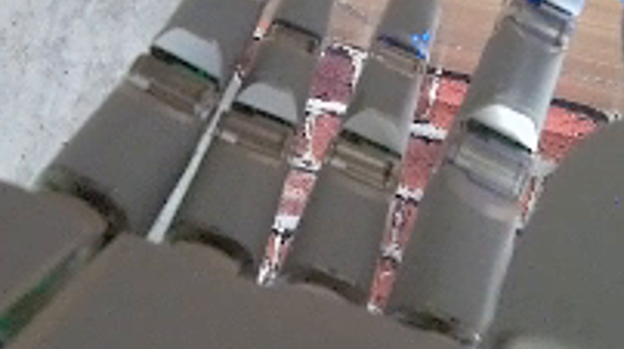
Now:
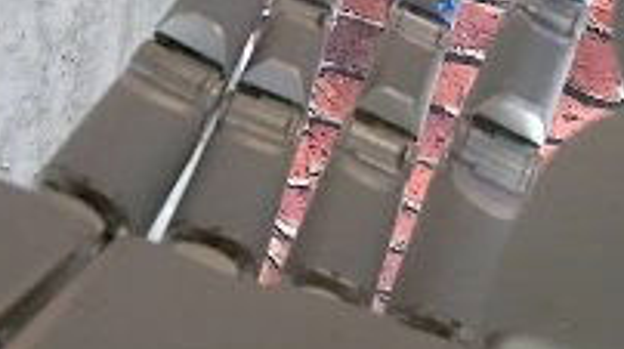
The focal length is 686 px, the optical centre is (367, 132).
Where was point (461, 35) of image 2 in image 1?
out of view
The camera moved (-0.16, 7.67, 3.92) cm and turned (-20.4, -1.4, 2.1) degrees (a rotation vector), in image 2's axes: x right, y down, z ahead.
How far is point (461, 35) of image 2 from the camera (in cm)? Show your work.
Same point in image 1: out of view, so can't triangulate
Depth by eye: about 77.2 cm
